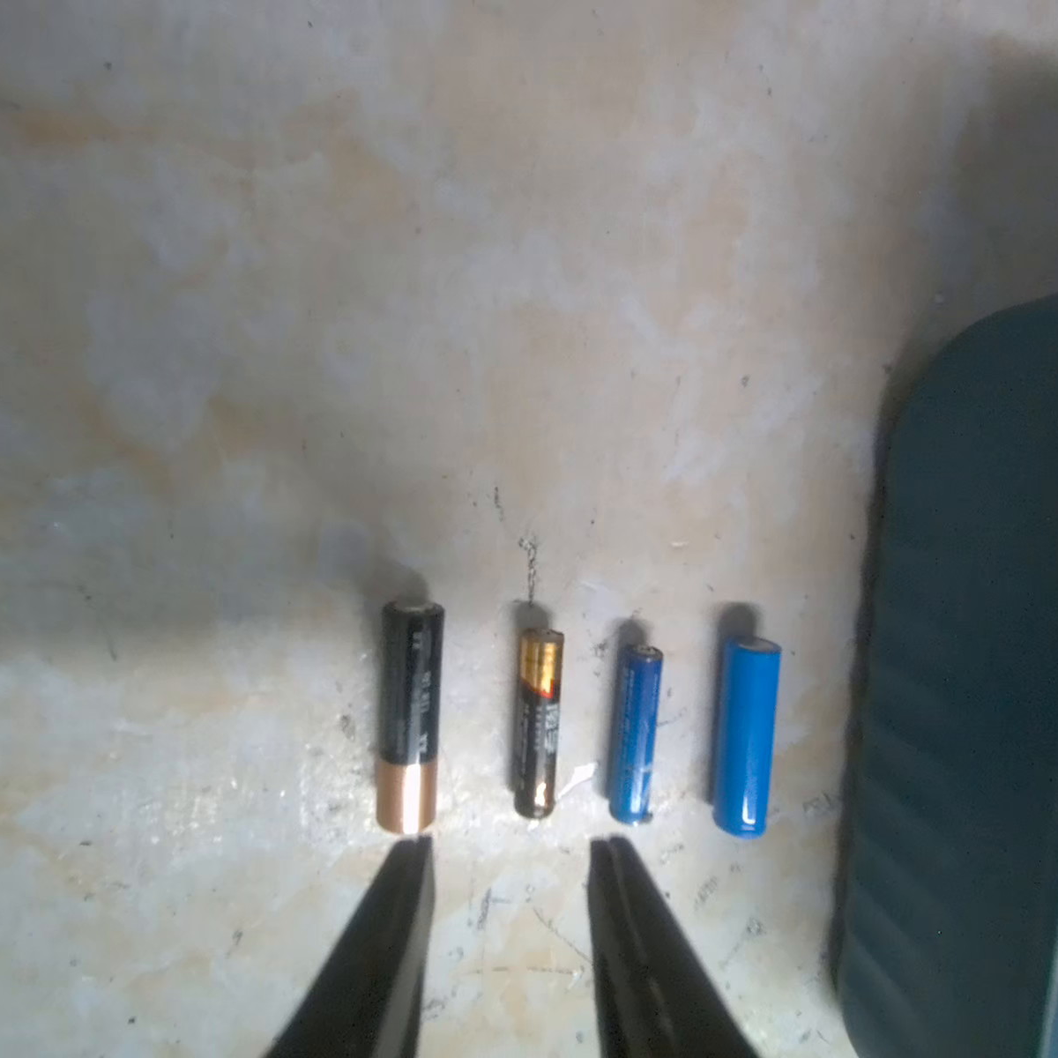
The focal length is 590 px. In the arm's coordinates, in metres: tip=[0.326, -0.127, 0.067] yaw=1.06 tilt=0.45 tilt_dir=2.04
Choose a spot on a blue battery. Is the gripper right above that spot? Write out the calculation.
Blue battery: pixel (750, 655)
Going straight down, the gripper lands at: (474, 727)
Error right in the image ≈ 0.070 m
Error up in the image ≈ 0.015 m
Image right, in the arm's axes = (cos(yaw), sin(yaw)) = (cos(1.06), sin(1.06)) = (0.489, 0.872)
Image up, in the arm's axes = (-sin(yaw), cos(yaw)) = (-0.872, 0.489)
Move = error right × image right + error up × image up = 0.070 × (0.489, 0.872) + 0.015 × (-0.872, 0.489) = (0.021, 0.068) m
Goal = tip + move = (0.326, -0.127) + (0.021, 0.068) = (0.347, -0.059) m
Length of the move = √(0.021² + 0.068²) = 0.071 m
Lined up (within 0.02 m)? 0.071 ≥ 0.02, so no
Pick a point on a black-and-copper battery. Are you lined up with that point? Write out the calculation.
Black-and-copper battery: pixel (539, 644)
Going straight down, the gripper lands at: (474, 727)
Error right in the image ≈ 0.015 m
Error up in the image ≈ 0.021 m
Image right, in the arm's axes = (cos(yaw), sin(yaw)) = (cos(1.06), sin(1.06)) = (0.489, 0.872)
Image up, in the arm's axes = (-sin(yaw), cos(yaw)) = (-0.872, 0.489)
Move = error right × image right + error up × image up = 0.015 × (0.489, 0.872) + 0.021 × (-0.872, 0.489) = (-0.011, 0.023) m
Goal = tip + move = (0.326, -0.127) + (-0.011, 0.023) = (0.315, -0.104) m
Length of the move = √((-0.011)² + 0.023²) = 0.025 m
Lined up (within 0.02 m)? 0.025 ≥ 0.02, so no
